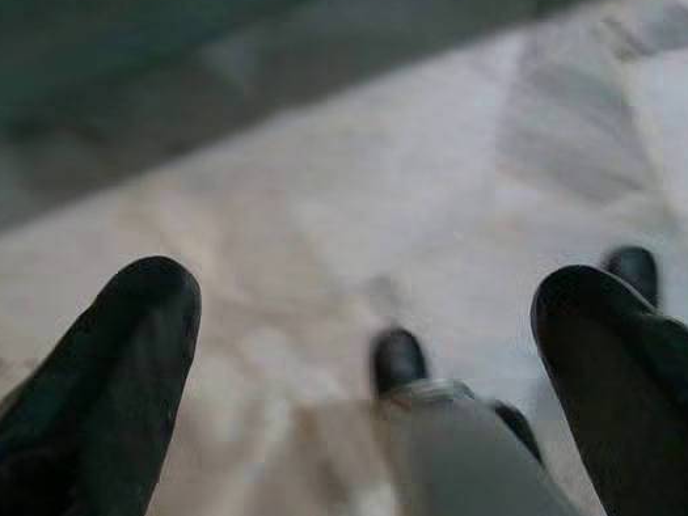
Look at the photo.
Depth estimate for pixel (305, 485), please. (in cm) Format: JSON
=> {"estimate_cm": 66.8}
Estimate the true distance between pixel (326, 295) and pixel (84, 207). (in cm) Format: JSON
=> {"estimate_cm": 40.1}
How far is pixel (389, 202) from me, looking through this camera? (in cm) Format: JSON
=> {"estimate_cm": 65.8}
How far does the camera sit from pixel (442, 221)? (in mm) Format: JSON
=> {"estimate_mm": 656}
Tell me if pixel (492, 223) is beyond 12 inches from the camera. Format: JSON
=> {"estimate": true}
